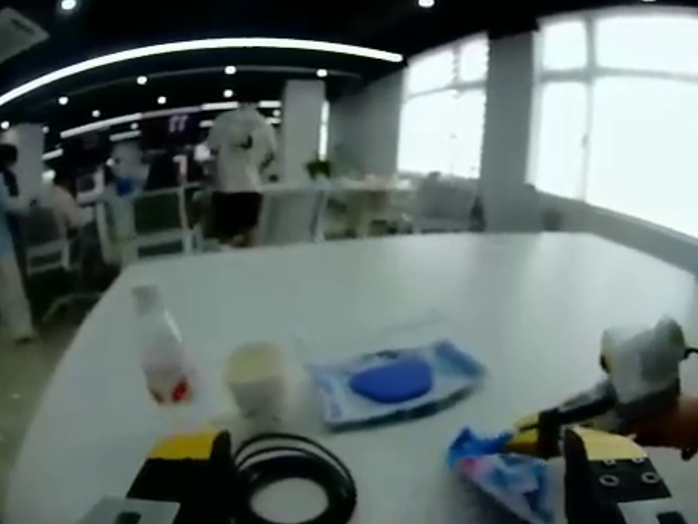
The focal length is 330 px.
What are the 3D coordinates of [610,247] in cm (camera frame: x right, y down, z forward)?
(138.0, -12.0, 133.4)

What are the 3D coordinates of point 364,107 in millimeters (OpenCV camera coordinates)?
(196, -2774, 5387)

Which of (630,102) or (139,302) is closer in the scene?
(139,302)

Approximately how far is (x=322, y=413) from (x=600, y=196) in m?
2.57

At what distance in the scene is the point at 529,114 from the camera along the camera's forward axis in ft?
7.87

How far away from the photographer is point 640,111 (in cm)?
143.6

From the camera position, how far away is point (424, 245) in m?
1.07

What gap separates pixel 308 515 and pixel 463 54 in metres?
4.15

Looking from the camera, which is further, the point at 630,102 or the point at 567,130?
the point at 567,130

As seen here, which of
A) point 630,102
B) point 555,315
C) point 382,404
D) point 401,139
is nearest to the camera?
point 382,404

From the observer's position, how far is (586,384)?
1.143 feet

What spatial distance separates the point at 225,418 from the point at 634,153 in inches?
104.46

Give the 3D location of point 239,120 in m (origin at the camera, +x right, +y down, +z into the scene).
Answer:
(-0.872, -1.099, 2.281)

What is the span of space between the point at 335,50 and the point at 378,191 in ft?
6.91

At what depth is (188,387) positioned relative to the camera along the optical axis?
259 mm

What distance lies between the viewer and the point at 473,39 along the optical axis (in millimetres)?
2878

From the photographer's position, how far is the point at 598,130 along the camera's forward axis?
71.75 inches

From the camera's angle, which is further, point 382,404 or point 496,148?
point 496,148

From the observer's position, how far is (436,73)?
3.58 meters

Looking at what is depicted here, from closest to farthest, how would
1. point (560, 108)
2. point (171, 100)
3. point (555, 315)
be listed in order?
point (555, 315), point (560, 108), point (171, 100)

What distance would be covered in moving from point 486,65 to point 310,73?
3.38 meters

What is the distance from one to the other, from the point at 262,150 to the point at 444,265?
81.83 inches

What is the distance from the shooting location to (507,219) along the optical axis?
4.857 ft
